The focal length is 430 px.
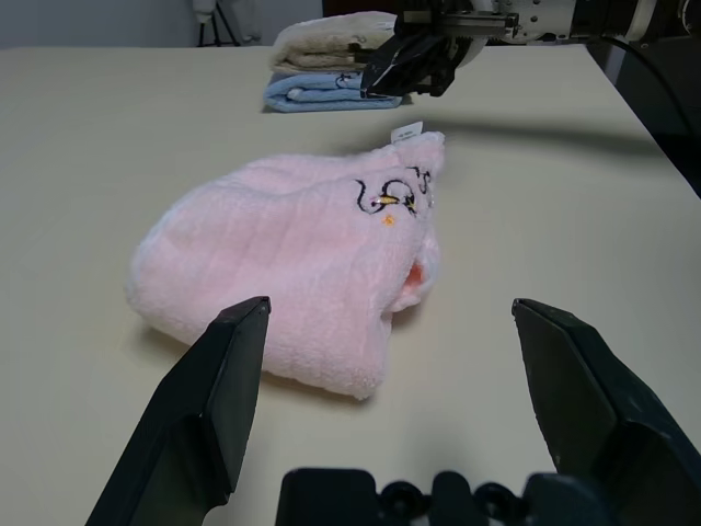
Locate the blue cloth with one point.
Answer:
[328, 92]

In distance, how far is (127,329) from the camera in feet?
0.771

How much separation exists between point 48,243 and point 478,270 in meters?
0.297

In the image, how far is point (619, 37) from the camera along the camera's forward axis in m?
0.312

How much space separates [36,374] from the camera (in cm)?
21.3

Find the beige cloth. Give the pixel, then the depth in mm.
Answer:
[319,45], 466 mm

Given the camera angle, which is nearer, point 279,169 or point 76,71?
point 279,169

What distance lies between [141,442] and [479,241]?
24.8cm

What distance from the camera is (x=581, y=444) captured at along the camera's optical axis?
0.278 feet

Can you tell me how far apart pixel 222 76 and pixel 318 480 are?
0.705 m

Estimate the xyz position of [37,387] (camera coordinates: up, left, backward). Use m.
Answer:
(-0.057, 0.150, -0.207)

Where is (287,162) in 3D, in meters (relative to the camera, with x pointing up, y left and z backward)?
(0.069, 0.042, -0.287)

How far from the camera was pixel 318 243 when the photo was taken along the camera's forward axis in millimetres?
222

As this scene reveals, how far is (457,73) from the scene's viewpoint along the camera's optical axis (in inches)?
23.40

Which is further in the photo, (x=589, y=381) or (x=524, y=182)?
(x=524, y=182)

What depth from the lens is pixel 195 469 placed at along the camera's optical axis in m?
0.077

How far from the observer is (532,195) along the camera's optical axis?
0.327m

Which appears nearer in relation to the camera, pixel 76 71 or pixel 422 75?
pixel 422 75

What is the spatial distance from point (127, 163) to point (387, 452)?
0.375 meters
